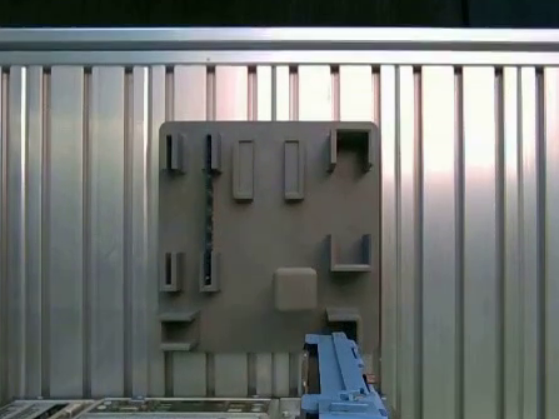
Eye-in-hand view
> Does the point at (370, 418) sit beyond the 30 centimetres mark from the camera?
Nope
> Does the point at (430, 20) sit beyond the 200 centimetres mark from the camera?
Nope
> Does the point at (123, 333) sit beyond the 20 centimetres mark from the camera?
Yep
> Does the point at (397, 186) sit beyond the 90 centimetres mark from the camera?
Nope
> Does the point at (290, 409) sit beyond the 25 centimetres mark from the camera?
Yep
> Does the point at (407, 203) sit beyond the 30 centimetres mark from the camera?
Yep
